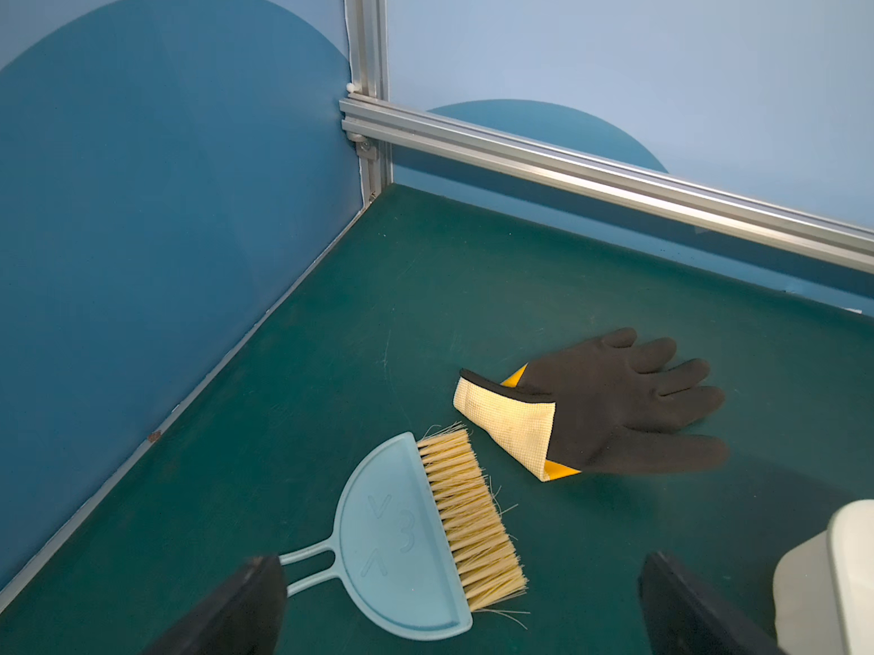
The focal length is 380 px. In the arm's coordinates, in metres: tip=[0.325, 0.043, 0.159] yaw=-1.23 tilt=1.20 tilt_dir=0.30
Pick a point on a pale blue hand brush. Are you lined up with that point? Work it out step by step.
Pale blue hand brush: pixel (395, 539)
Spot straight below the gripper: (434, 628)
Offset right in the image ≈ -0.025 m
Offset up in the image ≈ 0.041 m
Image right, in the arm's axes = (cos(yaw), sin(yaw)) = (cos(-1.23), sin(-1.23)) = (0.334, -0.942)
Image up, in the arm's axes = (-sin(yaw), cos(yaw)) = (0.942, 0.334)
Move = offset right · image right + offset up · image up = -0.025 · (0.334, -0.942) + 0.041 · (0.942, 0.334) = (0.030, 0.037) m
New position = tip + move = (0.325, 0.043) + (0.030, 0.037) = (0.355, 0.080) m
Distance to move = √(0.030² + 0.037²) = 0.048 m
Lined up (within 0.02 m)? 0.048 ≥ 0.02, so no
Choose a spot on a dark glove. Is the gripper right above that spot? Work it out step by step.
Dark glove: pixel (613, 405)
Spot straight below the gripper: (434, 628)
Offset right in the image ≈ 0.127 m
Offset up in the image ≈ 0.127 m
Image right, in the arm's axes = (cos(yaw), sin(yaw)) = (cos(-1.23), sin(-1.23)) = (0.334, -0.942)
Image up, in the arm's axes = (-sin(yaw), cos(yaw)) = (0.942, 0.334)
Move = offset right · image right + offset up · image up = 0.127 · (0.334, -0.942) + 0.127 · (0.942, 0.334) = (0.162, -0.077) m
New position = tip + move = (0.325, 0.043) + (0.162, -0.077) = (0.487, -0.034) m
Distance to move = √(0.162² + (-0.077)²) = 0.179 m
Lined up (within 0.02 m)? 0.179 ≥ 0.02, so no
